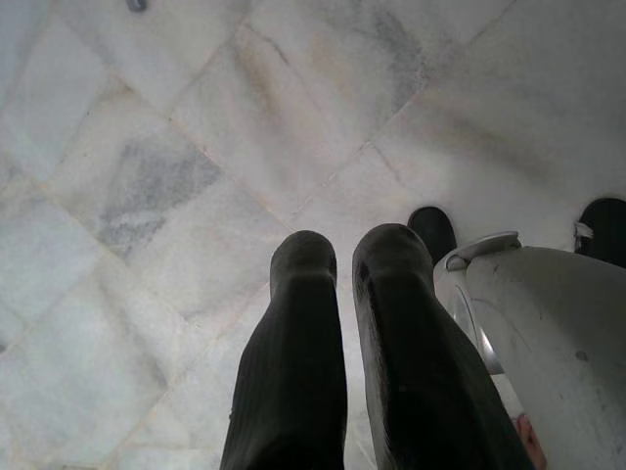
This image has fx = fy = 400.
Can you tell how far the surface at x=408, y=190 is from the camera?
60.0 centimetres

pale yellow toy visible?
no

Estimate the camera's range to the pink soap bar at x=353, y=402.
no pink soap bar in view

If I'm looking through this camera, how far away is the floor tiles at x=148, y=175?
66.2 centimetres

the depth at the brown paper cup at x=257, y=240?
no brown paper cup in this image

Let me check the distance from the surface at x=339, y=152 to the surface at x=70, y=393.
66.0 centimetres

